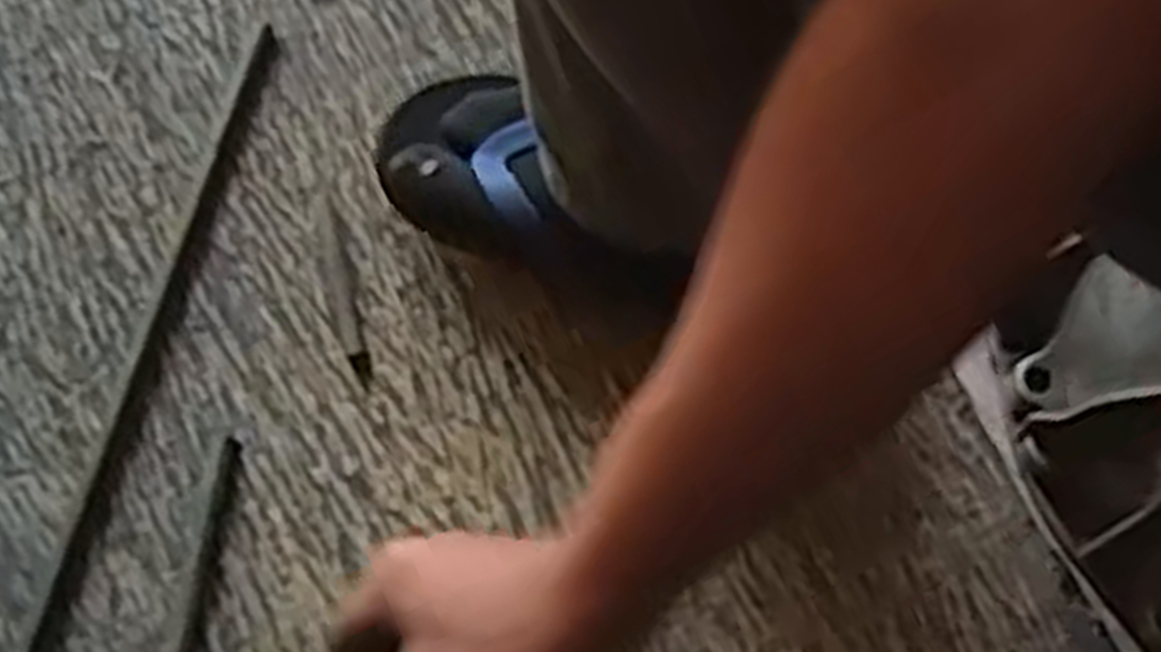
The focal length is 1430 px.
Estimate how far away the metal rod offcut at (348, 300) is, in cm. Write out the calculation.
Endpoints: (323, 192), (359, 381)
Actual span ≈ 10.0 cm
Span in pixels = √((359 - 323)² + (381 - 192)²) = 192 px
Distance = focal length · actual span / span in pixels = 1430 · 10.0 / 192 = 74.5 cm
